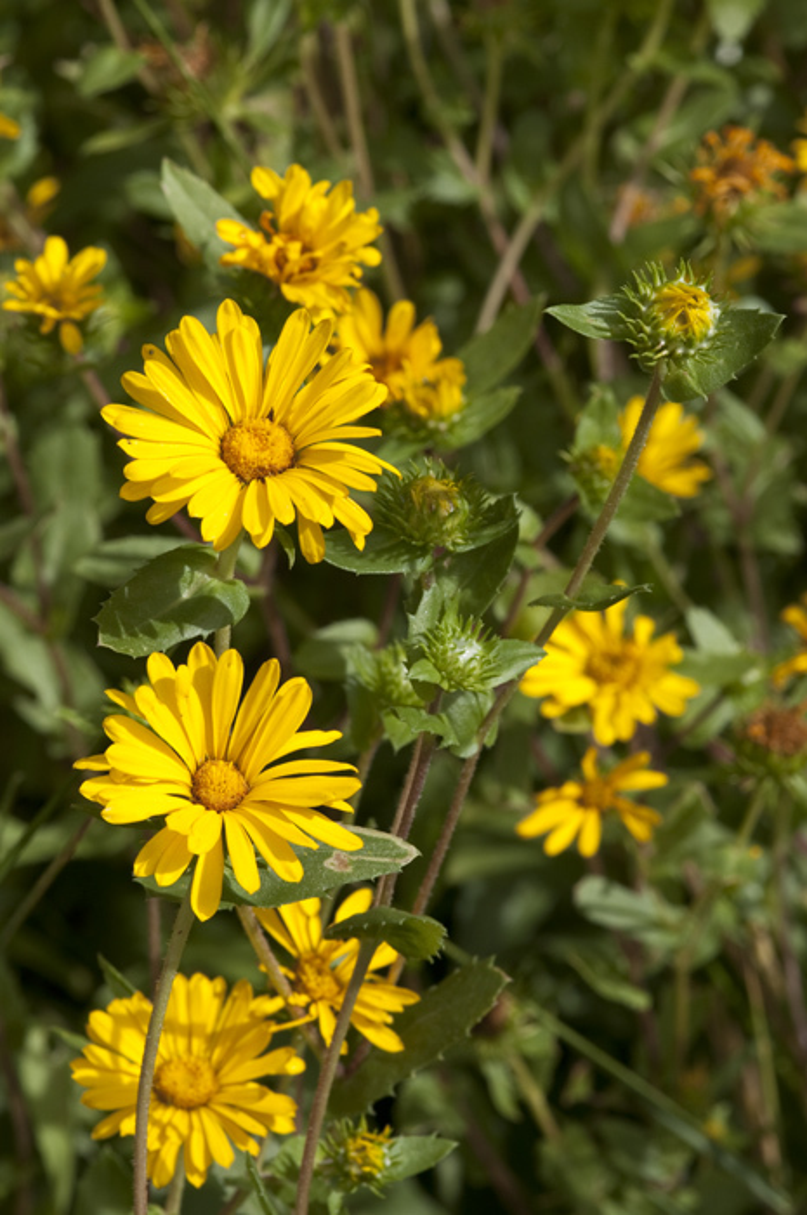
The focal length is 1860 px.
the flower center at column 257, row 450 depth (centimeters): 28.8
the green leaf at column 313, row 879 camera depth (centimeters): 28.2
spatial distance pixel column 209, row 354 to the green leaf at column 313, row 879 (centimeters): 8.2
estimated 3D distance, the out-of-focus yellow flower at column 190, row 1075 to the thin stalk at column 226, row 575 (centimeters): 8.1
